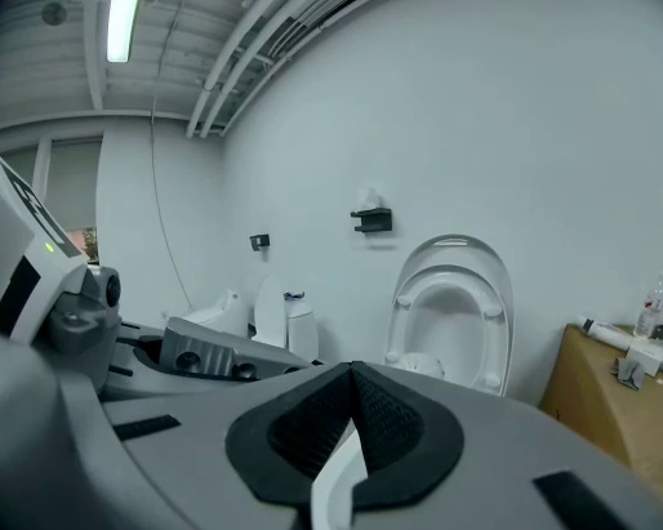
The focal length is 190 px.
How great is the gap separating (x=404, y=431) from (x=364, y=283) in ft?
3.185

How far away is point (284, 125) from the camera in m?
1.324

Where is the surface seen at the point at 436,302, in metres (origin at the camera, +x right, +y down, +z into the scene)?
(0.323, 0.116, 0.544)

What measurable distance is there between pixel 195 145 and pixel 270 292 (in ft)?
8.178

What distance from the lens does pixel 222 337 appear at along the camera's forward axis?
11.0cm

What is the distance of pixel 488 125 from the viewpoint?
490 mm

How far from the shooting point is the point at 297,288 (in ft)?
4.827

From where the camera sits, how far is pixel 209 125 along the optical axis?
1.940 meters

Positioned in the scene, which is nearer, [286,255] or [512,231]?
[512,231]

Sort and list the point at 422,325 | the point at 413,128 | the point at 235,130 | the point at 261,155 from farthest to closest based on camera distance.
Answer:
the point at 235,130
the point at 261,155
the point at 413,128
the point at 422,325

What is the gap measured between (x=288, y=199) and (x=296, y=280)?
0.602 m

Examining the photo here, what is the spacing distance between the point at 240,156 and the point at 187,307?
6.123 feet

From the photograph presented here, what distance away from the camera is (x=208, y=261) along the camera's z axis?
229.7 centimetres

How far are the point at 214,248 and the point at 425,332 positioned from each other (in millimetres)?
2576

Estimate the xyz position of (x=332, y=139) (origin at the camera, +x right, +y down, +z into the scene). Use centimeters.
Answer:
(-0.8, -72.6, 102.3)

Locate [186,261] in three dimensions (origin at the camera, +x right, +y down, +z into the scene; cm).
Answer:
(-177.5, -5.1, 212.7)

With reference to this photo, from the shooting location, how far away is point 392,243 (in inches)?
34.16

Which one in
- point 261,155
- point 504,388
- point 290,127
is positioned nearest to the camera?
point 504,388

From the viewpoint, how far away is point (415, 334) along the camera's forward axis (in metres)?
0.579

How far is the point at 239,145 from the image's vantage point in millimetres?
1930

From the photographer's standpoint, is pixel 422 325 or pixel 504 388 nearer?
pixel 504 388

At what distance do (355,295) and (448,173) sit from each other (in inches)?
29.88

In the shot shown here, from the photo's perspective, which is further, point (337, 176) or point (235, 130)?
point (235, 130)
